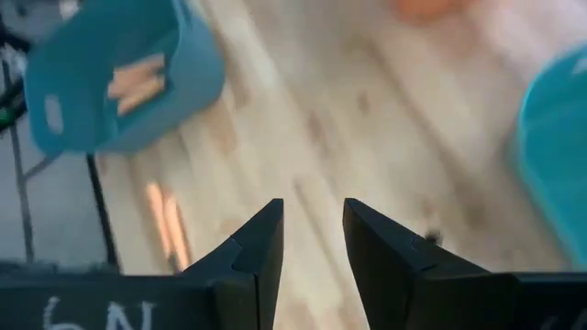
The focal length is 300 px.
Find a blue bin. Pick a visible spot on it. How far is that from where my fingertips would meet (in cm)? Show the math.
Where the fingertips would meet: at (320, 213), depth ≈ 10.9 cm
Blue bin: at (119, 31), depth ≈ 46.1 cm
Ahead = object depth - fingertip depth = 46.1 - 10.9 = 35.2 cm
Right of the fingertips ≈ -27.9 cm
Down from the fingertips ≈ -22.3 cm
Distance = √(ahead² + right² + down²) = √(35.2² + (-27.9)² + (-22.3)²) = 50.1 cm
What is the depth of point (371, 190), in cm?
34.4
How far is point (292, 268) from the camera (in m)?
0.365
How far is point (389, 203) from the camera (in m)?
0.334
